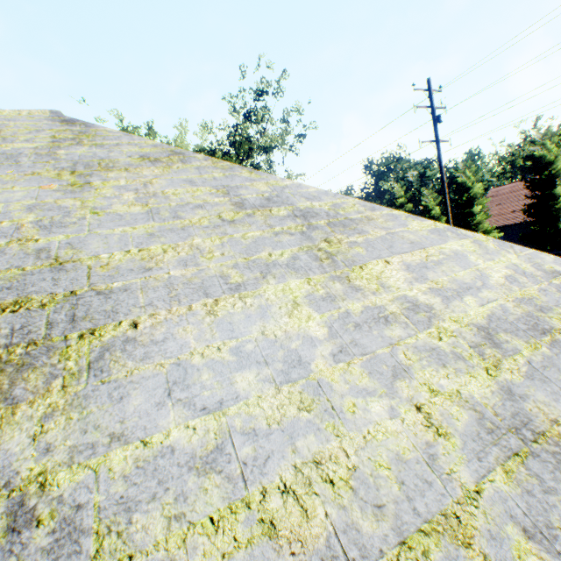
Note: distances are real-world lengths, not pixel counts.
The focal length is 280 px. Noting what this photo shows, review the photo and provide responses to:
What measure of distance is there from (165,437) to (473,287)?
90.6 inches

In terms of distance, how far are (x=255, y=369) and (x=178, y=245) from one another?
1.25 meters

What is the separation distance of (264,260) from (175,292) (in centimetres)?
69

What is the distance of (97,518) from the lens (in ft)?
3.17

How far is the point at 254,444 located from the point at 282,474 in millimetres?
158

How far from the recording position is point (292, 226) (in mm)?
2615

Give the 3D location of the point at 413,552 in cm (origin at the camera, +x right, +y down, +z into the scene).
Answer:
(46, 95, 98)

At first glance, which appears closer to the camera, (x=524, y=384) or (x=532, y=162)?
(x=524, y=384)

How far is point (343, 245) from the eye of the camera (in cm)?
245

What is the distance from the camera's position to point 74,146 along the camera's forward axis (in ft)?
11.9

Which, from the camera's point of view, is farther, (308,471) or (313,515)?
(308,471)

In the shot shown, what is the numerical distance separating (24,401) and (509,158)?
6756cm

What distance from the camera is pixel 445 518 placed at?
1059 millimetres

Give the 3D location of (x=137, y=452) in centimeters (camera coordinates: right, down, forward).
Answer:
(-57, 69, 112)

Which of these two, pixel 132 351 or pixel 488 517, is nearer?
pixel 488 517

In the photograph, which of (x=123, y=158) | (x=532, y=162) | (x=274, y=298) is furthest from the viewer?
(x=532, y=162)

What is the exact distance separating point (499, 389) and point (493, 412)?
0.55ft

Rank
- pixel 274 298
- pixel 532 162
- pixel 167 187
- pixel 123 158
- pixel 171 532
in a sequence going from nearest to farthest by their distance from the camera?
pixel 171 532 → pixel 274 298 → pixel 167 187 → pixel 123 158 → pixel 532 162

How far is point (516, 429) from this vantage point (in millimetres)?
1345

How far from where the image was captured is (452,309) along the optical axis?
1.95m

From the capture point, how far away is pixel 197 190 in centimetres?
300

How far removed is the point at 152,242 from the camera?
7.27 feet

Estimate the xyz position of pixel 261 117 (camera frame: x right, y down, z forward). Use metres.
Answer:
(-1.59, -13.81, 23.70)
